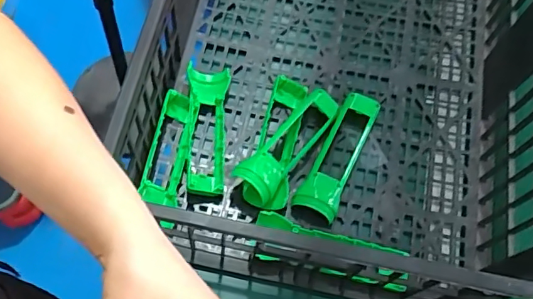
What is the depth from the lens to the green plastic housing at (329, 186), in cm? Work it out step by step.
Opposite edges: (367, 96), (313, 212)
True span parallel to the image plane ≈ 14.7 cm
Span in the image = √((367 − 313)² + (212 − 96)²) = 128 px
Focal length ≈ 470 px
Depth = focal length × true span ÷ span in the image = 470 × 14.7 ÷ 128 = 54.0 cm
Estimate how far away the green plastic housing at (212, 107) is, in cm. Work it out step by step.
Opposite edges: (209, 74), (207, 200)
True span parallel to the image plane ≈ 15.0 cm
Span in the image = √((209 − 207)² + (200 − 74)²) = 126 px
Depth = focal length × true span ÷ span in the image = 470 × 15.0 ÷ 126 = 56.0 cm
